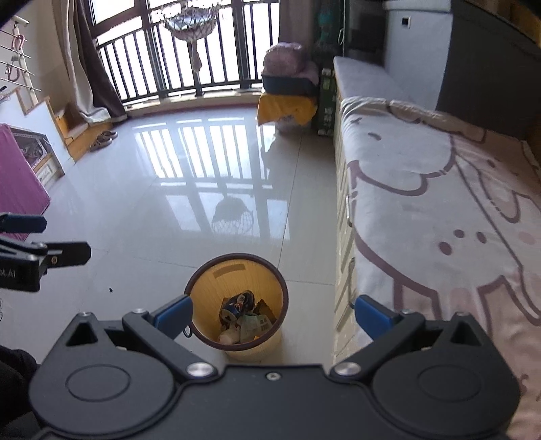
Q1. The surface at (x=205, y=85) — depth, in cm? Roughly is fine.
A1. 185

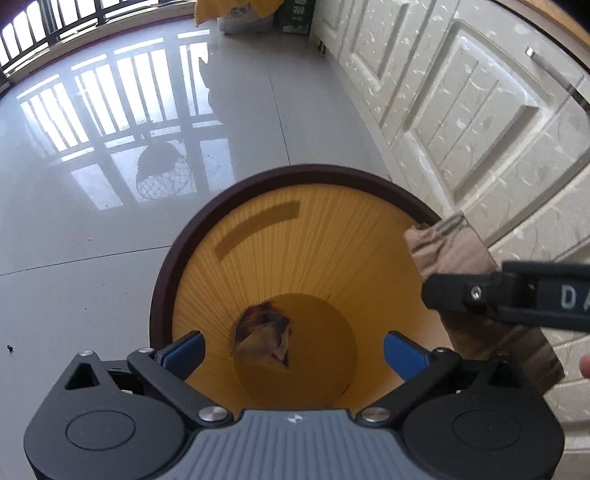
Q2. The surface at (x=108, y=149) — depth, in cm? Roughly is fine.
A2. 53

